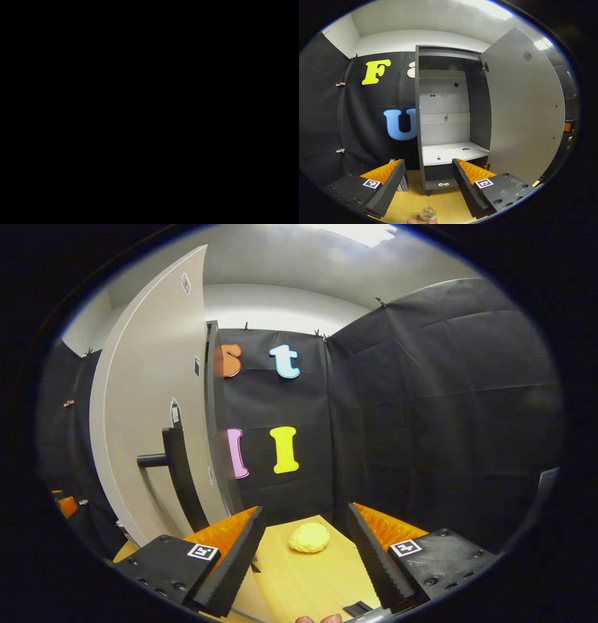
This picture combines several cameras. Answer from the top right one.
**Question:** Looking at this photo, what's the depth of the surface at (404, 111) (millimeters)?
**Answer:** About 786 millimeters from the camera.

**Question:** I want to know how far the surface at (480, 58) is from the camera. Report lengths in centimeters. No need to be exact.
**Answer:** 50 centimeters from the camera.

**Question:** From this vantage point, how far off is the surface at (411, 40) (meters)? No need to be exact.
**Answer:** 0.85 meters, roughly.

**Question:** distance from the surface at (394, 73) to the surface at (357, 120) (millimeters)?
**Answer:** Straight line: 603 millimeters.

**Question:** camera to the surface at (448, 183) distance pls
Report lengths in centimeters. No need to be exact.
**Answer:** The depth is 46 centimeters.

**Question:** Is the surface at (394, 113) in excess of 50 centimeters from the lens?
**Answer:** Yes

